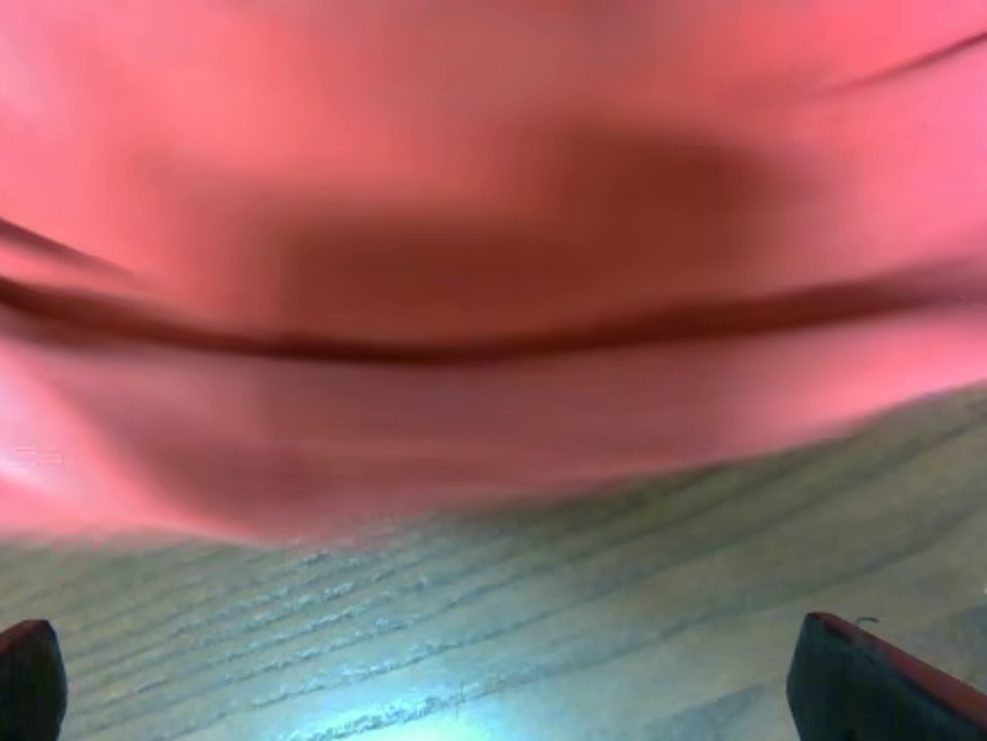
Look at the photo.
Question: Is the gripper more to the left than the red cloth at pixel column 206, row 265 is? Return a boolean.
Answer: false

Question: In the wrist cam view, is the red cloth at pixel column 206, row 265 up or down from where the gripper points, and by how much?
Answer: 2.8 cm up

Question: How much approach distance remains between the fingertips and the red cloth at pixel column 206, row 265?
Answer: approximately 10.3 cm

